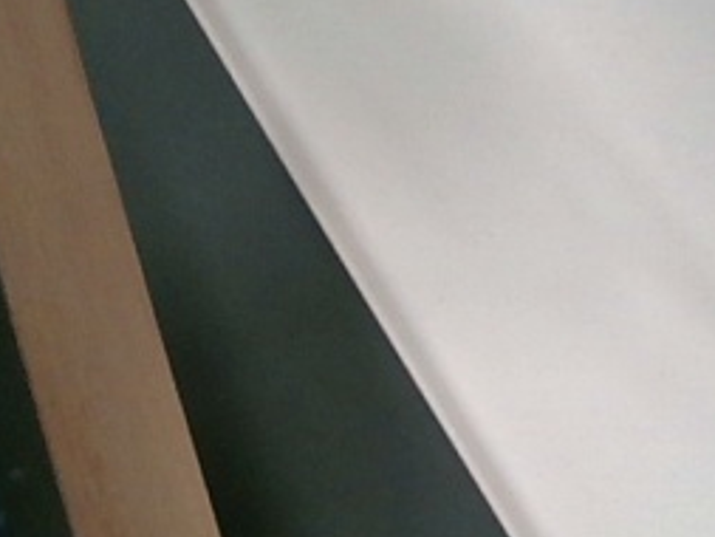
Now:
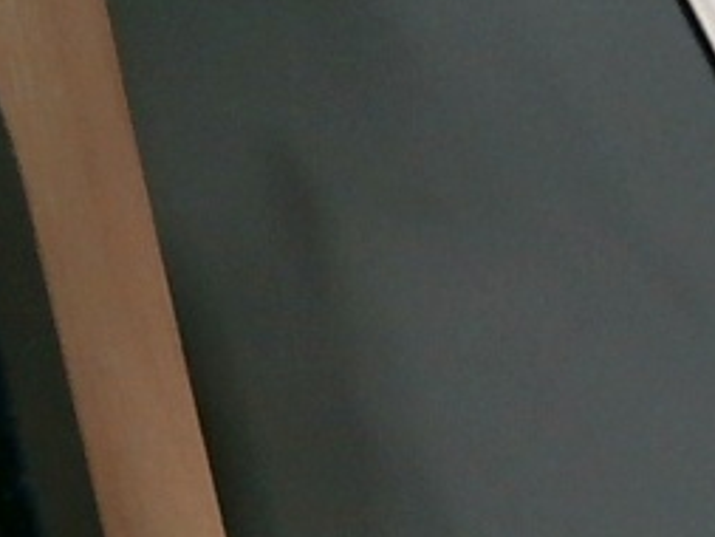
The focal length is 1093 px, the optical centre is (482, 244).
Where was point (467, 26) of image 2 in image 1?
hidden
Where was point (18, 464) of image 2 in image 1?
on the gripper
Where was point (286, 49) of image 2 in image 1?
out of view
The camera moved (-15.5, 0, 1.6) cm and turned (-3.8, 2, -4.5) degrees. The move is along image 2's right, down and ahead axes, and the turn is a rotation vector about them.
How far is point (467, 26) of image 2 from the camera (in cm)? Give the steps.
Same point in image 1: hidden, so can't triangulate
Estimated depth ≈ 37.4 cm
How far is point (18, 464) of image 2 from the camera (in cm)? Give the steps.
Same point in image 1: it moves with the camera, so can't triangulate
Estimated depth ≈ 10.9 cm
